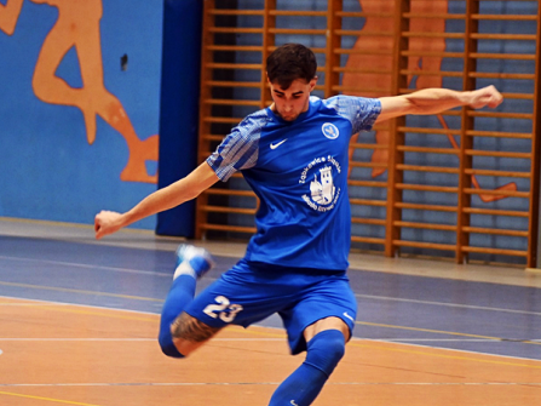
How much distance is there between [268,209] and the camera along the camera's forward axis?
973 cm

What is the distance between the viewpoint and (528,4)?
25.3 m

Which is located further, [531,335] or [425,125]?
[425,125]

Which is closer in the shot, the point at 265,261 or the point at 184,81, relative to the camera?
the point at 265,261

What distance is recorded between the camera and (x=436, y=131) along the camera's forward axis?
2554cm

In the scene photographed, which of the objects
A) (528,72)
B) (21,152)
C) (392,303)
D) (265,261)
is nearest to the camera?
(265,261)

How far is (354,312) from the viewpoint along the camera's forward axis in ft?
31.1

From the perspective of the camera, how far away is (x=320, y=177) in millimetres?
9545

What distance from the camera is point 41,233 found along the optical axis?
28.5 meters

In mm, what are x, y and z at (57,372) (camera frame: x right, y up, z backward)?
(-1029, -819, -13176)

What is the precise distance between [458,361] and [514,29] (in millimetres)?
11021

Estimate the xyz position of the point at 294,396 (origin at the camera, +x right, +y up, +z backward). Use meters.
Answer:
(0.08, -0.65, -9.21)

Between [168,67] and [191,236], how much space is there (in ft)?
5.90

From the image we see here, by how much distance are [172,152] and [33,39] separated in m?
3.44

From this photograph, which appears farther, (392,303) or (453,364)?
(392,303)

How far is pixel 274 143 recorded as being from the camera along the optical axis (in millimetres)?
9616

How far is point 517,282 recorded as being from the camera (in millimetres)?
22916

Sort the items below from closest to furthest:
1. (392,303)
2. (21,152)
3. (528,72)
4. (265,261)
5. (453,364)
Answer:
(265,261), (453,364), (392,303), (528,72), (21,152)

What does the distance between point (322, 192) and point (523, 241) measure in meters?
16.1

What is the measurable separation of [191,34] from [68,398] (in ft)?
54.6

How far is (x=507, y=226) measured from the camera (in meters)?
25.5

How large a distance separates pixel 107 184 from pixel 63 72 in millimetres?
1512

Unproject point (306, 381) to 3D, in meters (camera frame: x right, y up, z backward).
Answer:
(0.12, -0.60, -9.22)
